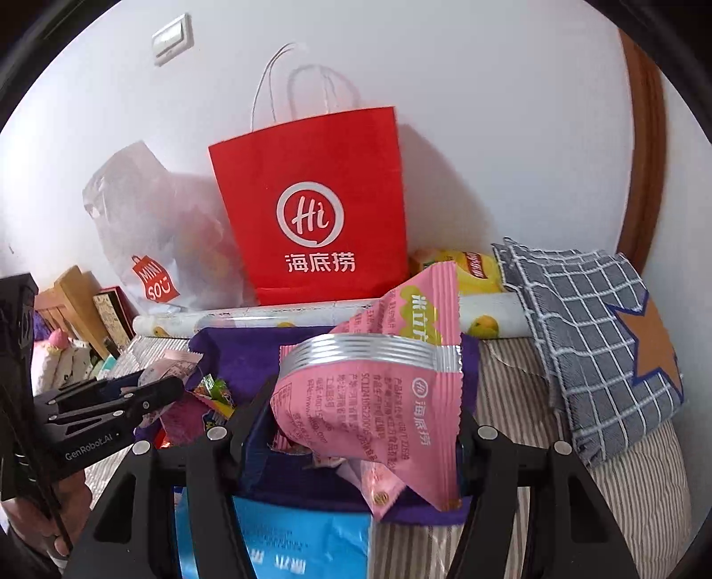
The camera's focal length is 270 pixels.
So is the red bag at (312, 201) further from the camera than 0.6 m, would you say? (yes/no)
no
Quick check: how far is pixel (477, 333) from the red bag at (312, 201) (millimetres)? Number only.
251
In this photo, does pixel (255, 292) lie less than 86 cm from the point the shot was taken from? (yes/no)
yes
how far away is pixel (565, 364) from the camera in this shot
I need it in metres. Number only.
0.204
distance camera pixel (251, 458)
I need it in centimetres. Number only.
6.9
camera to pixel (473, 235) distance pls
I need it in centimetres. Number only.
40.4
